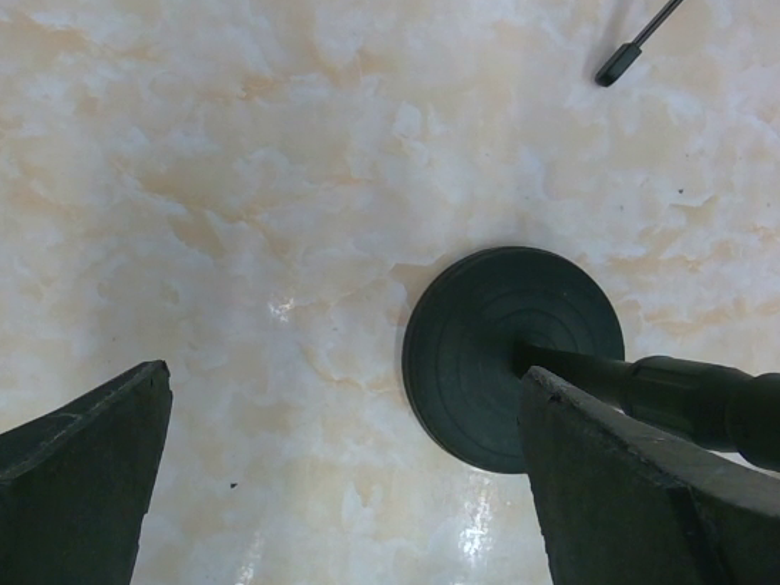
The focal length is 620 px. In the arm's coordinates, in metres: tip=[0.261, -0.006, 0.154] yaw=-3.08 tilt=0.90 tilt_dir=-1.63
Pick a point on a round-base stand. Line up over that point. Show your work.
Round-base stand: pixel (500, 345)
Where the gripper would land: (294, 352)
Gap right in the picture ≈ 0.095 m
Gap up in the picture ≈ 0.004 m
Picture right, in the arm's axes = (cos(yaw), sin(yaw)) = (cos(-3.08), sin(-3.08)) = (-0.998, -0.062)
Picture up, in the arm's axes = (-sin(yaw), cos(yaw)) = (0.062, -0.998)
Move = gap right × picture right + gap up × picture up = 0.095 × (-0.998, -0.062) + 0.004 × (0.062, -0.998) = (-0.095, -0.010) m
New position = tip + move = (0.261, -0.006) + (-0.095, -0.010) = (0.166, -0.016) m
Distance to move = √((-0.095)² + (-0.010)²) = 0.096 m
Lined up before the move (within 0.02 m)? 0.096 ≥ 0.02, so no
